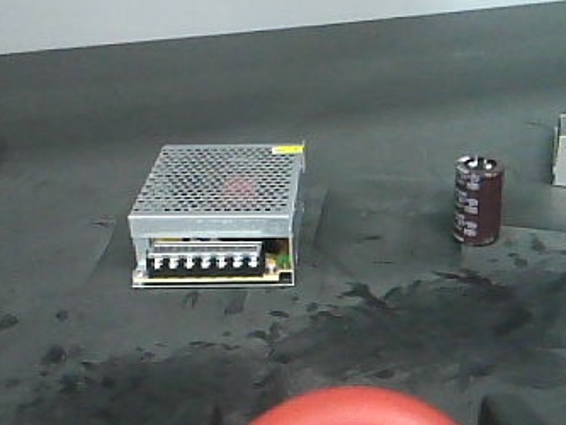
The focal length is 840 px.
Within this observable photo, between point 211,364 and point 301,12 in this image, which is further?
point 301,12

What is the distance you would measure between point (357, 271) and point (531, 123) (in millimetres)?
275

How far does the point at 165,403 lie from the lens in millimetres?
412

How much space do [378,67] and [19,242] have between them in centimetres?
42.1

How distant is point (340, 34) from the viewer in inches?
37.42

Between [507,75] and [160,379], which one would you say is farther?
[507,75]

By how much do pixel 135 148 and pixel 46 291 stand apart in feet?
0.69

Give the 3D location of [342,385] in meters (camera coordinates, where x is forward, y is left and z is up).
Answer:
(0.414, -0.029, -0.086)

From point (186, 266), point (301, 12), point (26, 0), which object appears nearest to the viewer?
point (186, 266)

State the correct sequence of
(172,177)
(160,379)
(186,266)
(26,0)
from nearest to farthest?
(160,379) → (186,266) → (172,177) → (26,0)

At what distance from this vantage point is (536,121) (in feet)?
2.31

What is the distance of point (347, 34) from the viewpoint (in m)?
0.95

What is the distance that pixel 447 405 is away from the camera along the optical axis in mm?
395

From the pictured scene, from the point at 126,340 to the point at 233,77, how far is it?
433mm

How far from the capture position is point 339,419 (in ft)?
0.30

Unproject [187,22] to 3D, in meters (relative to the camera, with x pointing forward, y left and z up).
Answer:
(0.964, 0.106, 0.211)

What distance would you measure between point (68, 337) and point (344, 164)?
26.4 cm

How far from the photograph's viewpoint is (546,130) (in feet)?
2.24

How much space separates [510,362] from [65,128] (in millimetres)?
464

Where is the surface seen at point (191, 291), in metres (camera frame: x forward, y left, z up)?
(0.500, 0.054, -0.047)

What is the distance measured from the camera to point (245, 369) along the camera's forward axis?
431 millimetres

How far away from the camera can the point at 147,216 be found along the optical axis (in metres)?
0.50

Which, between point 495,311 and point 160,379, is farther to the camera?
point 495,311
